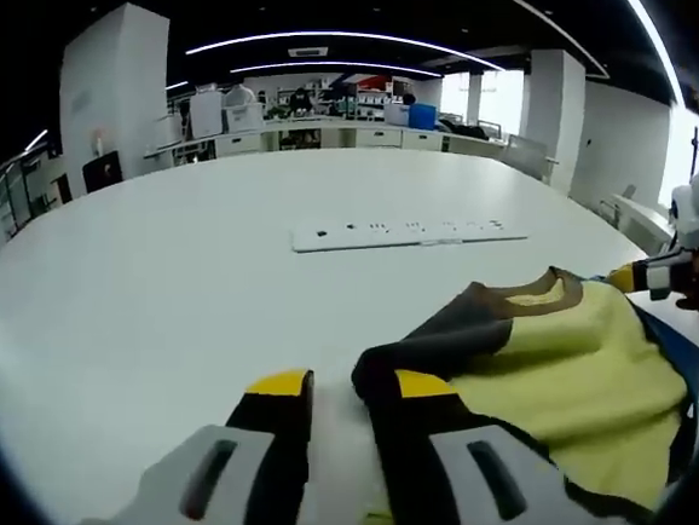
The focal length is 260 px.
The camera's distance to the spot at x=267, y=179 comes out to 18.0 inches.
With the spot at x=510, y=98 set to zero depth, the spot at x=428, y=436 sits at -132.8 inches.
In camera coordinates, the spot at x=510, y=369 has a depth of 4.6 inches.
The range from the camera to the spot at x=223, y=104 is 64.4 inches.
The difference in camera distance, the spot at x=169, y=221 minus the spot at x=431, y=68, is -177.3 inches.
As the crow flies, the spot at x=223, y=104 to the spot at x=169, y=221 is 78.3 inches.
